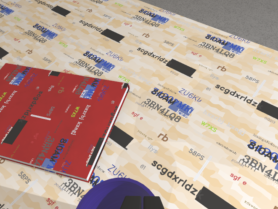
**Question:** Is the book at 53,118 further away from the camera than the spot at pixel 258,22? Answer in JSON.
**Answer:** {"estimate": false}

**Question:** Does the spot at pixel 137,56 sit beyond the 940 millimetres mark from the camera? Answer in JSON.
**Answer:** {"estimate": false}

**Question:** Is the spot at pixel 185,76 nearer than 690 millimetres to the camera or not? Answer in JSON.
**Answer:** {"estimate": true}

**Question:** Measure the spot at pixel 120,179 to the book at 53,118, straight line. I need it in mm. Answer in JSON.
**Answer:** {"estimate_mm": 210}

